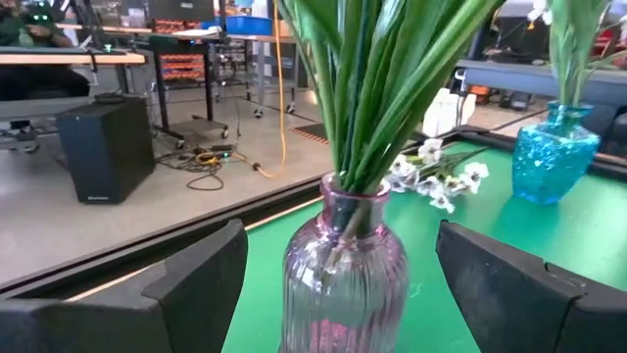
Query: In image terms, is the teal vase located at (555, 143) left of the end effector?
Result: no
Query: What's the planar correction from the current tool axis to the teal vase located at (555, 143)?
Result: Go 273 millimeters right and 32 millimeters down.
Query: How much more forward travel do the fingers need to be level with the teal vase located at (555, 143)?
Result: Around 269 millimeters forward.
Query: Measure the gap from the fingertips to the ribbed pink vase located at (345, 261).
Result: About 22 millimeters.
